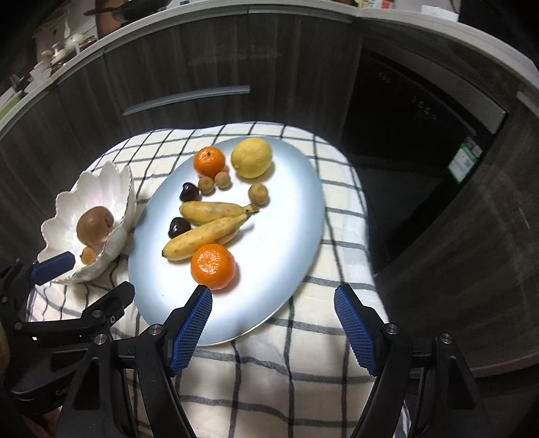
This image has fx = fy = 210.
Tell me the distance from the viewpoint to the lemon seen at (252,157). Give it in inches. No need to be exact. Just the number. 10
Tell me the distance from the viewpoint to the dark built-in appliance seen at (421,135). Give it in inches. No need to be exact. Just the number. 13
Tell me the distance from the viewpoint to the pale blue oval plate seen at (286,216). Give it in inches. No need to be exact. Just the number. 10
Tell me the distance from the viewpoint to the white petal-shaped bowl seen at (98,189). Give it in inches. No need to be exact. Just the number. 10
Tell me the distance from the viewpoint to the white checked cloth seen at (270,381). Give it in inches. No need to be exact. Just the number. 6
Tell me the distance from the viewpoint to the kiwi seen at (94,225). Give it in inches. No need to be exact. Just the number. 8
